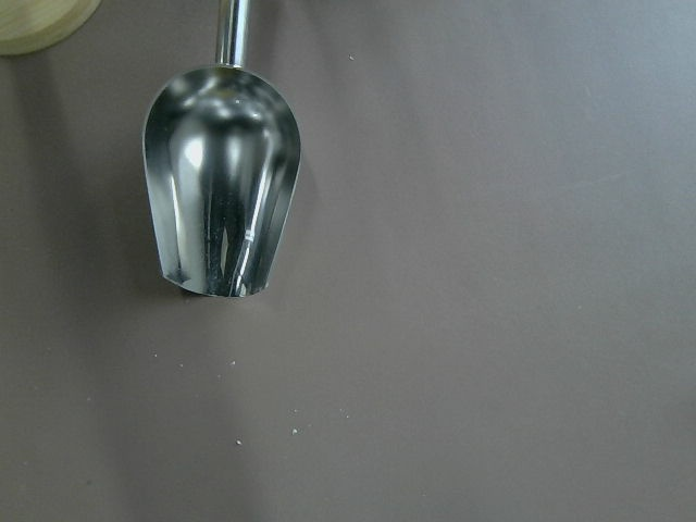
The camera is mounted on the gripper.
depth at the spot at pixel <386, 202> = 351 mm.
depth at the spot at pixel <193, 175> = 319 mm.
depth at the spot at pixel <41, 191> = 339 mm.
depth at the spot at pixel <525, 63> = 355 mm.
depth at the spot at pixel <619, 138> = 359 mm.
